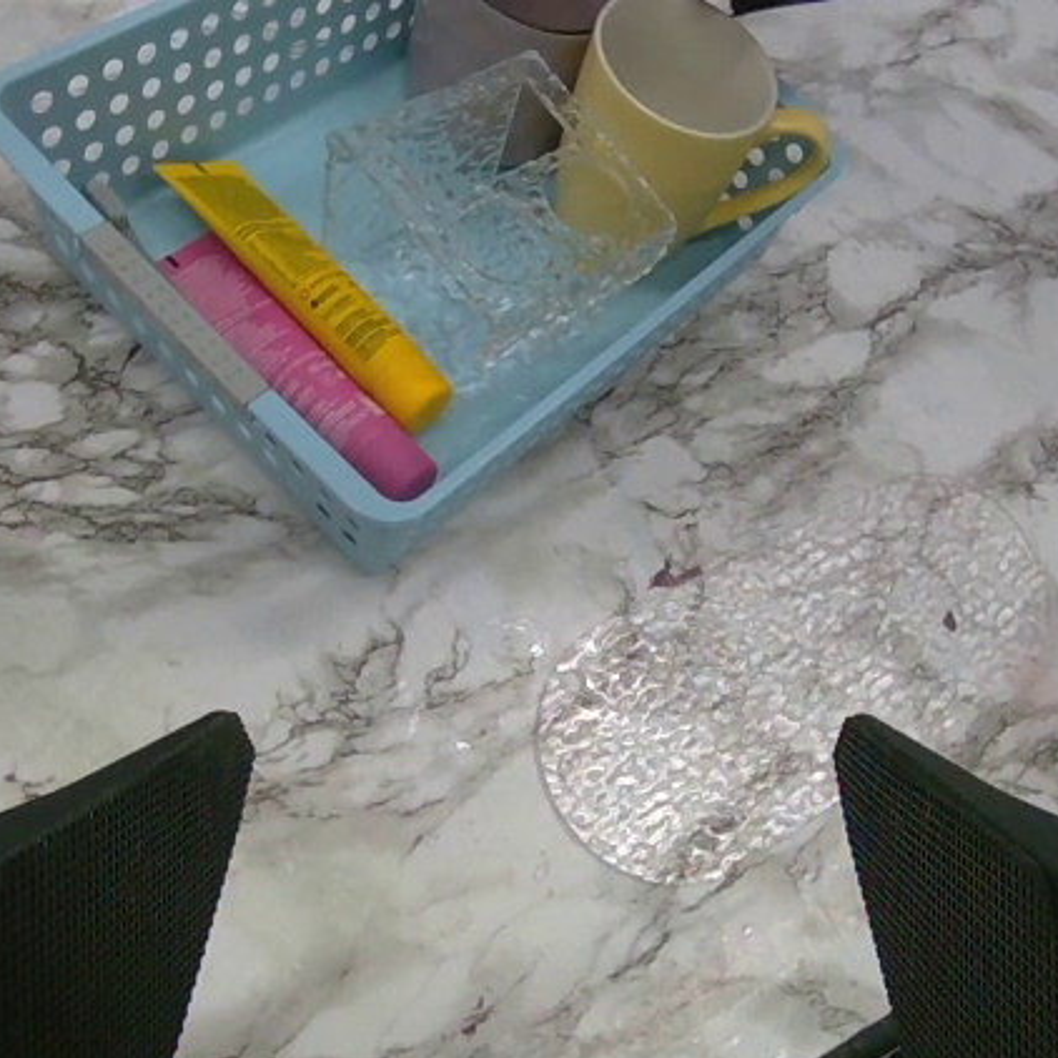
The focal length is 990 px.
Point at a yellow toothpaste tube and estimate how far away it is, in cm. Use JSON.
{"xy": [357, 332], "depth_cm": 40.0}
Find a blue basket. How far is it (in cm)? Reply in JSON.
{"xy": [244, 81], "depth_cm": 41.4}
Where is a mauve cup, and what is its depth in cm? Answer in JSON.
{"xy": [462, 36], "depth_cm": 42.2}
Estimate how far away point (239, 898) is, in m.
0.35
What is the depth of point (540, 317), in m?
0.38
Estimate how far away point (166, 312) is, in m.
0.33
